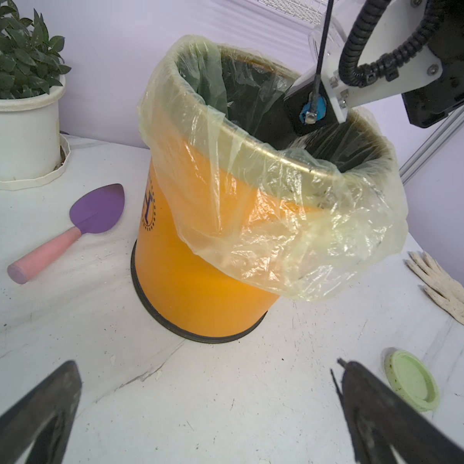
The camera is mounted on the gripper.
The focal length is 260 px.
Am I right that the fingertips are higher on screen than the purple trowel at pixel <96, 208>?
No.
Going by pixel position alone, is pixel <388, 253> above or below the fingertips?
Pixel <388, 253> appears above the fingertips in the camera image.
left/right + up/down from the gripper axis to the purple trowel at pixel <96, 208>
Move the gripper 8 in left and 3 in down.
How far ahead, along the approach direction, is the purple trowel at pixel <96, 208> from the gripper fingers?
Roughly 13 in ahead of the tips.
